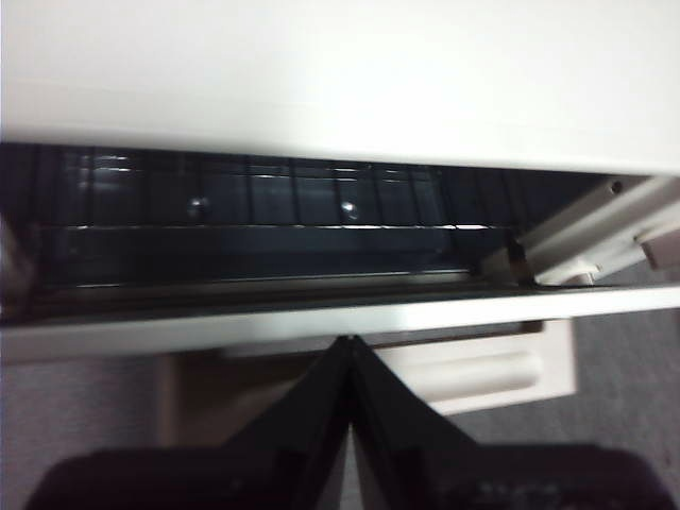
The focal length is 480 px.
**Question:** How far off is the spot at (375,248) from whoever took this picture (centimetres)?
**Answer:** Approx. 27.0 cm.

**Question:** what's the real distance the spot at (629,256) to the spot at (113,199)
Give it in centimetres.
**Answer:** Approx. 28.0 cm.

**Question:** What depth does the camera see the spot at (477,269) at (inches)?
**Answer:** Approx. 11.8 in.

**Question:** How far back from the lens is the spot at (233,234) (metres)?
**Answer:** Approx. 0.239 m.

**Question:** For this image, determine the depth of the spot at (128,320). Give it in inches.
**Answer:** Approx. 6.2 in.

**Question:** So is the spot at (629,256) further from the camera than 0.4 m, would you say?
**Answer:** No.

